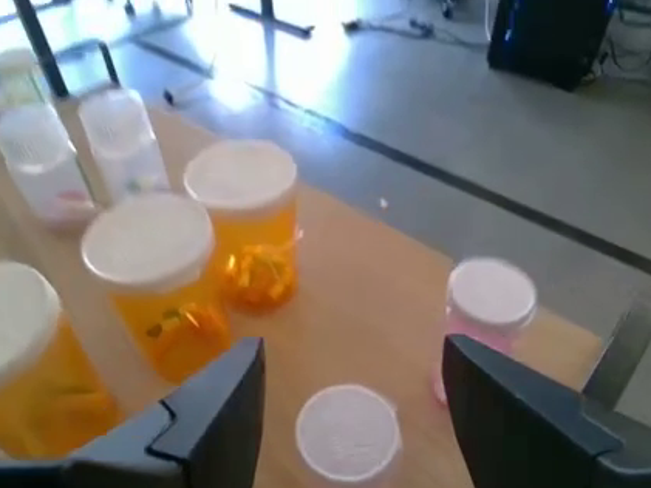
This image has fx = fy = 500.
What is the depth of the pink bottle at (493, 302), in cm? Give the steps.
Real size: about 2.6 cm
Edge pixels: (449, 286), (532, 317)
Size in pixels = sqrt((532 - 449)^2 + (317 - 286)^2) = 89 px
Depth = focal length * real size / size in pixels = 500 * 2.6 / 89 = 14.6 cm
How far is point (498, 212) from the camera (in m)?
1.81
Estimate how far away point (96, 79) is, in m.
2.64
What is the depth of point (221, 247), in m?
0.21
